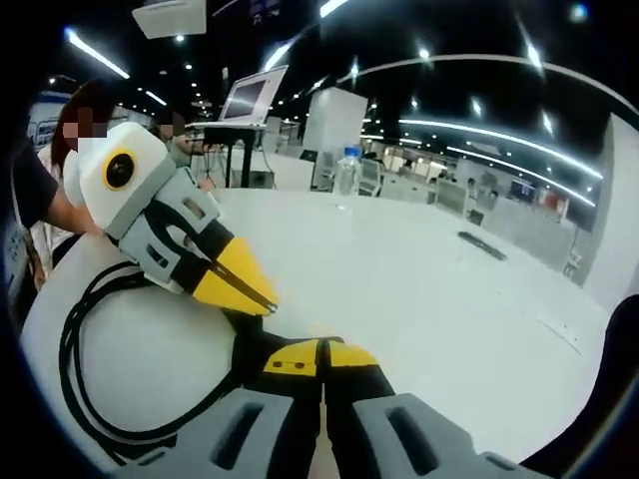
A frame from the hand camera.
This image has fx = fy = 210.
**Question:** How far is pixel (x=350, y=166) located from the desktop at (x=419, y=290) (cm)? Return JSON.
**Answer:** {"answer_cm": 32.9}

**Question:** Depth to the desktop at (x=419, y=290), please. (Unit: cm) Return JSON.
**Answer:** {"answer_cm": 21.5}

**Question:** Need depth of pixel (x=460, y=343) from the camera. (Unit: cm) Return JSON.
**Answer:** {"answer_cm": 14.3}

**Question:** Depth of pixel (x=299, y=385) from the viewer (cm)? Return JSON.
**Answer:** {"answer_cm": 6.1}

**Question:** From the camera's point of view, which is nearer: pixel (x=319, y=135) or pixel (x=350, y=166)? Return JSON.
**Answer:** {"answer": "pixel (x=350, y=166)"}

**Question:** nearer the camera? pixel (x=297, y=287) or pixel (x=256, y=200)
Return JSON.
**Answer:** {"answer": "pixel (x=297, y=287)"}

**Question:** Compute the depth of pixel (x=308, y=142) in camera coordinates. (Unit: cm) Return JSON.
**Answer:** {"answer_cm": 460.9}

